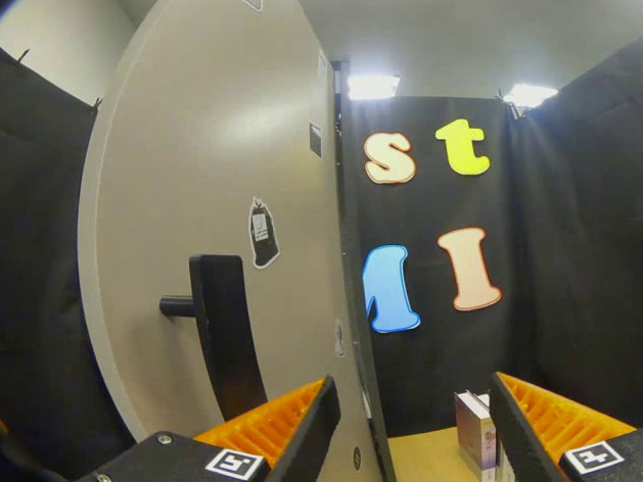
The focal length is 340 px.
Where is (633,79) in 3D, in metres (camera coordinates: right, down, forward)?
(0.830, -0.539, 0.485)

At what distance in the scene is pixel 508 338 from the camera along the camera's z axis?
84.1cm

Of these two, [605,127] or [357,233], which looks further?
[605,127]

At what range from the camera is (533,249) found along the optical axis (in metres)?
0.88

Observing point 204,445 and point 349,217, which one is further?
point 349,217

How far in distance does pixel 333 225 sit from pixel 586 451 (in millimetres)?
380

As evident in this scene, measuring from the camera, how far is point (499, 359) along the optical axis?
0.83 metres

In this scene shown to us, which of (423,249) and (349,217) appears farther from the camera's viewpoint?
(423,249)

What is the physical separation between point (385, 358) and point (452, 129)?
93.4cm

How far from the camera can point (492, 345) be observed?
33.29 inches

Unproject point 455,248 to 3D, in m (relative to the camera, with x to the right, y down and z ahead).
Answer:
(0.409, 0.029, 0.944)

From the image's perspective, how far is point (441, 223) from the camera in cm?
97.4

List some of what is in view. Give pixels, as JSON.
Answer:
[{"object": "cabinet door", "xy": [213, 163]}]

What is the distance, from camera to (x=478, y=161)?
102.1 centimetres

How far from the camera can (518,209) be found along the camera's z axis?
37.44 inches

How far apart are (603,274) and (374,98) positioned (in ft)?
3.48

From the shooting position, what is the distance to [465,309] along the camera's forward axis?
34.97 inches

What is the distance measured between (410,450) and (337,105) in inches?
34.53
